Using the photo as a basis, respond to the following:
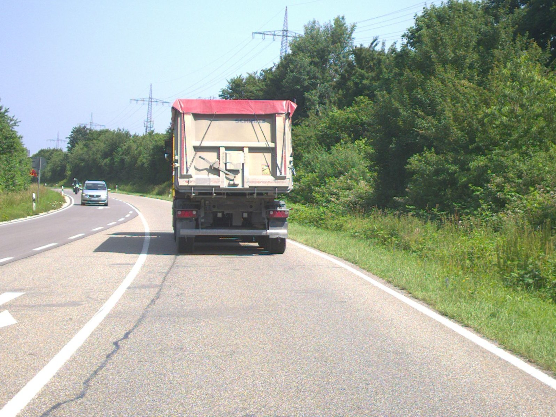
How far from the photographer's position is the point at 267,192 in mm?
24828

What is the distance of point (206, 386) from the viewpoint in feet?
30.0

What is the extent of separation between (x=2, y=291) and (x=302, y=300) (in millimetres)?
4197

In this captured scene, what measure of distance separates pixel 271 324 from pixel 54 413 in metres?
5.46

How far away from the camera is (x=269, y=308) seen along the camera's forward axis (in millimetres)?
15035

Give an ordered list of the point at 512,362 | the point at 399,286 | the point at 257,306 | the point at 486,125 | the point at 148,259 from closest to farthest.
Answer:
1. the point at 512,362
2. the point at 257,306
3. the point at 399,286
4. the point at 148,259
5. the point at 486,125

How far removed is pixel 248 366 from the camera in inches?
400

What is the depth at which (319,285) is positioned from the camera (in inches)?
721

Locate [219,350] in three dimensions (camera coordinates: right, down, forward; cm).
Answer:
(-54, 132, 1115)

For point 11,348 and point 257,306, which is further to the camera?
point 257,306

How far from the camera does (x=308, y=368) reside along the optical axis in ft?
33.2

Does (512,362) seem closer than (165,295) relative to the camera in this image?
Yes

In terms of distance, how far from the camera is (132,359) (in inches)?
417

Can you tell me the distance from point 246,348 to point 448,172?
27.7 meters

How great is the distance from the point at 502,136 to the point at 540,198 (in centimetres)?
530

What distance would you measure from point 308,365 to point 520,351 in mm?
2308

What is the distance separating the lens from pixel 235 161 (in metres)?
24.9

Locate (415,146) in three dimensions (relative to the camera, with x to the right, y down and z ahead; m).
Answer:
(5.07, -2.29, 44.03)

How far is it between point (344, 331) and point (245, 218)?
13025mm

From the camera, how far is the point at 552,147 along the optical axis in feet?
114

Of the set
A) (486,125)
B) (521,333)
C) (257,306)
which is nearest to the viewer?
(521,333)

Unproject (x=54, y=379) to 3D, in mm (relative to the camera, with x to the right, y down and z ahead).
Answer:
(-1756, 1337, 9377)

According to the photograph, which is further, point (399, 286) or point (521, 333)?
point (399, 286)
